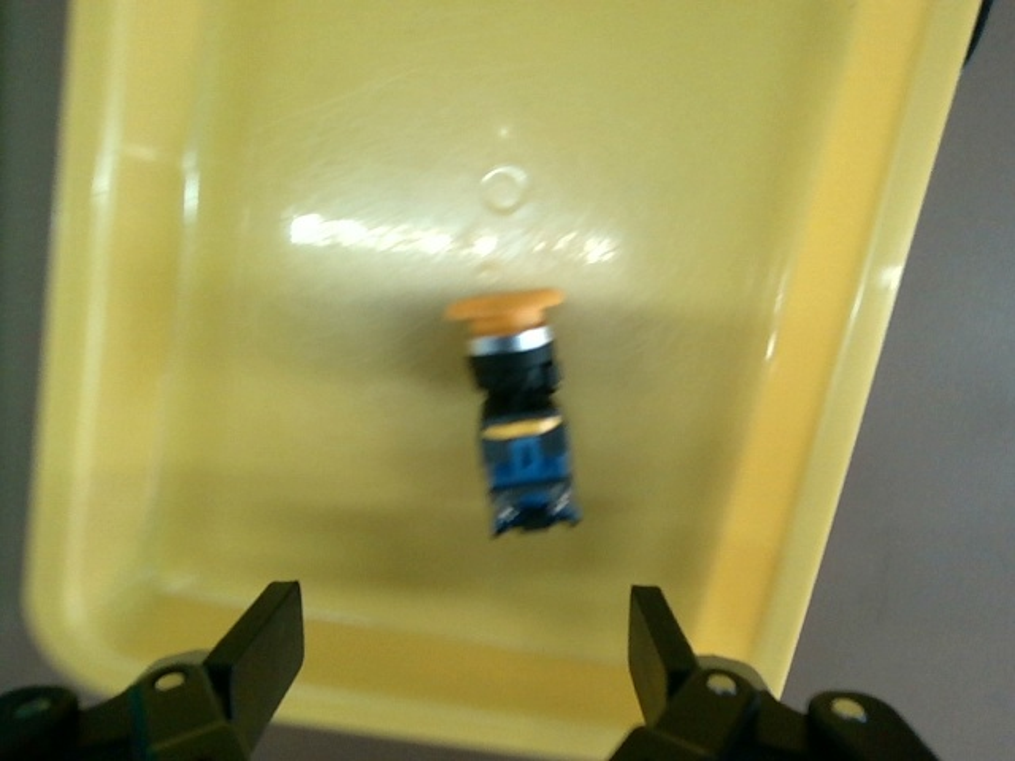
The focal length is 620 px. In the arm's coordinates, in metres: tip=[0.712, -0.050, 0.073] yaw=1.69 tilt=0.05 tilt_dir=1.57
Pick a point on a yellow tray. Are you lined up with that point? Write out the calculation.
Yellow tray: pixel (294, 175)
Going straight down, the gripper lands at: (472, 517)
Gap right in the picture ≈ -0.059 m
Gap up in the picture ≈ 0.126 m
Picture right, in the arm's axes = (cos(yaw), sin(yaw)) = (cos(1.69), sin(1.69)) = (-0.119, 0.993)
Picture up, in the arm's axes = (-sin(yaw), cos(yaw)) = (-0.993, -0.119)
Move = gap right · picture right + gap up · picture up = -0.059 · (-0.119, 0.993) + 0.126 · (-0.993, -0.119) = (-0.118, -0.074) m
Goal = tip + move = (0.712, -0.050) + (-0.118, -0.074) = (0.594, -0.124) m
Length of the move = √((-0.118)² + (-0.074)²) = 0.139 m
Lined up (within 0.02 m)? 0.139 ≥ 0.02, so no
